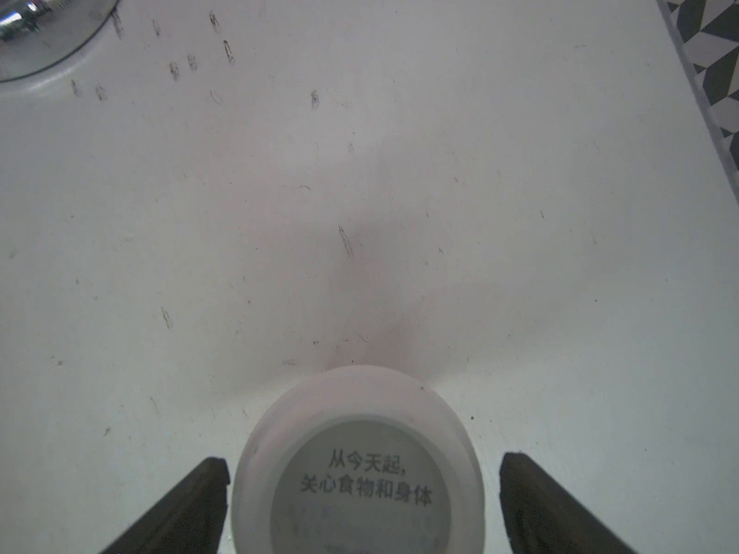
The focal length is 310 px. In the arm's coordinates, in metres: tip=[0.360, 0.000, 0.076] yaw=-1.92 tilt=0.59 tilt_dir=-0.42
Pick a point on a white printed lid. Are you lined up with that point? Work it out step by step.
White printed lid: at (403, 499)
Spot straight below the gripper: (357, 468)
Error right in the image ≈ 0.011 m
Error up in the image ≈ -0.003 m
Image right, in the arm's axes = (cos(yaw), sin(yaw)) = (cos(-1.92), sin(-1.92)) = (-0.342, -0.940)
Image up, in the arm's axes = (-sin(yaw), cos(yaw)) = (0.940, -0.342)
Move = error right × image right + error up × image up = 0.011 × (-0.342, -0.940) + (-0.003) × (0.940, -0.342) = (-0.007, -0.009) m
Goal = tip + move = (0.360, 0.000) + (-0.007, -0.009) = (0.353, -0.009) m
Distance to move = √((-0.007)² + (-0.009)²) = 0.011 m
Lined up (within 0.02 m)? 0.011 < 0.02, so yes
